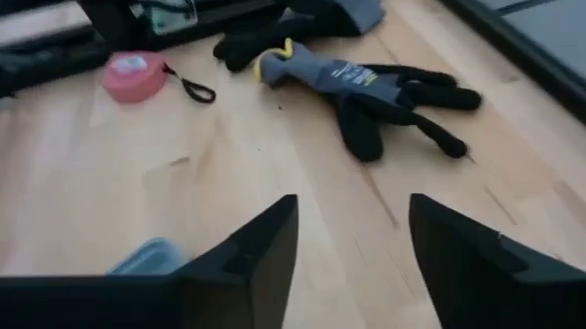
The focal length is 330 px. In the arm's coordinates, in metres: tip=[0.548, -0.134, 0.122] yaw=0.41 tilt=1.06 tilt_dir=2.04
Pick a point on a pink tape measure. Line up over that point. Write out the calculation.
Pink tape measure: at (135, 73)
Where the gripper would land: (361, 305)
Offset right in the image ≈ -0.217 m
Offset up in the image ≈ 0.221 m
Image right, in the arm's axes = (cos(yaw), sin(yaw)) = (cos(0.41), sin(0.41)) = (0.917, 0.399)
Image up, in the arm's axes = (-sin(yaw), cos(yaw)) = (-0.399, 0.917)
Move = offset right × image right + offset up × image up = -0.217 × (0.917, 0.399) + 0.221 × (-0.399, 0.917) = (-0.287, 0.116) m
Target = tip + move = (0.548, -0.134) + (-0.287, 0.116) = (0.261, -0.018) m
Length of the move = √((-0.287)² + 0.116²) = 0.310 m
Lined up already (within 0.02 m)? 0.310 ≥ 0.02, so no
